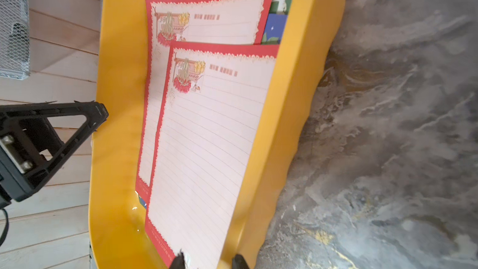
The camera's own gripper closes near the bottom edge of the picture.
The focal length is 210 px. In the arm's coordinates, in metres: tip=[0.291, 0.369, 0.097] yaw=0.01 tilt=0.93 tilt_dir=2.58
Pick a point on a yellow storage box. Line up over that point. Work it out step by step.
Yellow storage box: at (132, 267)
Going straight down, the gripper lands at: (223, 261)
Offset right in the picture ≈ -0.208 m
Offset up in the picture ≈ -0.101 m
Picture right, in the arm's axes = (cos(yaw), sin(yaw)) = (cos(0.01), sin(0.01)) = (1.000, 0.010)
Picture up, in the arm's axes = (-sin(yaw), cos(yaw)) = (-0.010, 1.000)
Move = offset right × picture right + offset up × picture up = -0.208 × (1.000, 0.010) + (-0.101) × (-0.010, 1.000) = (-0.207, -0.103) m
New position = tip + move = (0.291, 0.369) + (-0.207, -0.103) = (0.084, 0.266) m
Distance to move = √((-0.207)² + (-0.103)²) = 0.231 m
Lined up before the move (within 0.02 m)? 0.231 ≥ 0.02, so no
